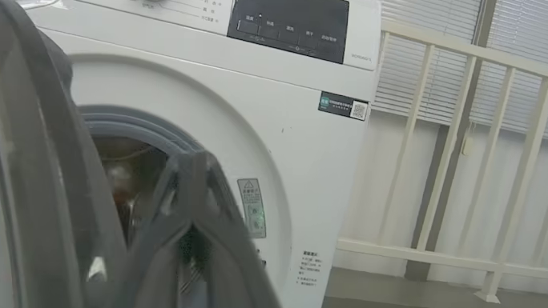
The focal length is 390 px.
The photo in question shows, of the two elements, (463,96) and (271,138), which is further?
(463,96)

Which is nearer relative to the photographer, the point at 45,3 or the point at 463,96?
the point at 45,3

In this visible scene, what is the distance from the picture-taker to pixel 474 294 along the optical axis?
5.468 ft

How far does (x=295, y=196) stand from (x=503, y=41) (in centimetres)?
147.2

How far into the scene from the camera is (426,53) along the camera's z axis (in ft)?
4.667

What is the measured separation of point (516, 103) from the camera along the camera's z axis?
5.201ft

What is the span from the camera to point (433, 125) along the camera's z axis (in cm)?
155.9

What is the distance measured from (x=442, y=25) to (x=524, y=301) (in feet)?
3.537

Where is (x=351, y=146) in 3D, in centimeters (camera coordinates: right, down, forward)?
(8.9, -0.9, 49.6)

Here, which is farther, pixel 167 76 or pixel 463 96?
pixel 463 96

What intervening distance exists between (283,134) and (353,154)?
87 mm

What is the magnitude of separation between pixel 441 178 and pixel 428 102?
0.896ft

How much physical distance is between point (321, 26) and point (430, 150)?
4.008 feet

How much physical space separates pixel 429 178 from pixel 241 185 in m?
1.240

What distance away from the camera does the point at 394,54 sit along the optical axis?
145.5 centimetres

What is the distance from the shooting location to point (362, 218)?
1.549 m

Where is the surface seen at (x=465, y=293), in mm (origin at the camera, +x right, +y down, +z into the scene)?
(703, 521, 1661)

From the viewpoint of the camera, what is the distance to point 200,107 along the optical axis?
45.8cm

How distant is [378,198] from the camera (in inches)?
61.08

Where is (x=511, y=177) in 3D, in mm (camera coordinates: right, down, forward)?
(852, 81, 1619)

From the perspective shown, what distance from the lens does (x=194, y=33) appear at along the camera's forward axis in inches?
17.23
